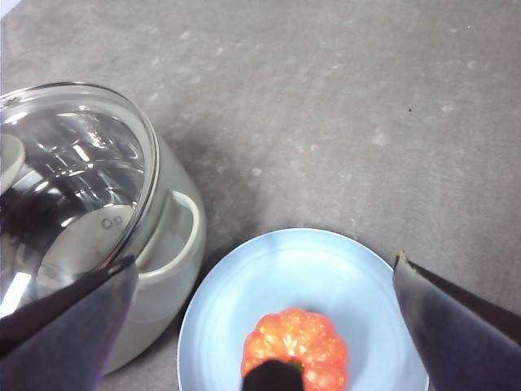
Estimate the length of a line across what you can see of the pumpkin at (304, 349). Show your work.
Real span ≈ 7.4 cm
Edge pixels: (247, 337), (348, 359)
Apparent span = √((348 - 247)² + (359 - 337)²) = 103 px
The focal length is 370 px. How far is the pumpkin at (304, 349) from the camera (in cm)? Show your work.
Depth = focal length · real span / apparent span = 370 · 7.4 / 103 = 26.6 cm
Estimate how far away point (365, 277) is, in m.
0.33
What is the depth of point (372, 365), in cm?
29.7
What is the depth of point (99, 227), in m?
0.39
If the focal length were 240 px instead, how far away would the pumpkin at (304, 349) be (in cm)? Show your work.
Depth = focal length · real span / apparent span = 240 · 7.4 / 103 = 17.2 cm
